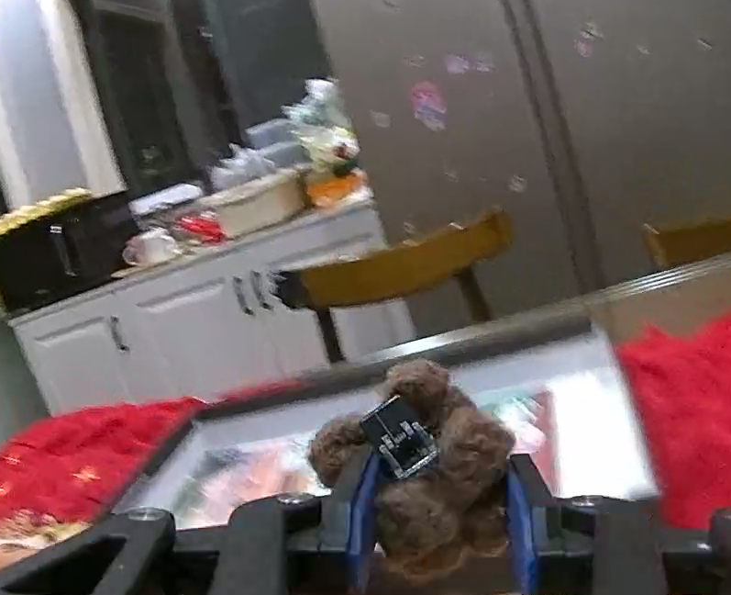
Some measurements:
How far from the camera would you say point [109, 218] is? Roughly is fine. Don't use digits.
two hundred twenty-three centimetres
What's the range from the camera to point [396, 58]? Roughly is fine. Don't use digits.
one hundred forty-four centimetres
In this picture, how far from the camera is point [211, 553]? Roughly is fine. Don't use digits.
nine centimetres
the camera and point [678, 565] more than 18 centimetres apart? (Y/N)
N
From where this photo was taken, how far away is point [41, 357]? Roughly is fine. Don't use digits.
two hundred twenty centimetres
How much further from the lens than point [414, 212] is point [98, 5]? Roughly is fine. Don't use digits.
eighty-four centimetres
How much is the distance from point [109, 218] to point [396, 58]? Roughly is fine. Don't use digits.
one hundred twenty-six centimetres
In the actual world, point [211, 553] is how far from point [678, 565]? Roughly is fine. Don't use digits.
six centimetres
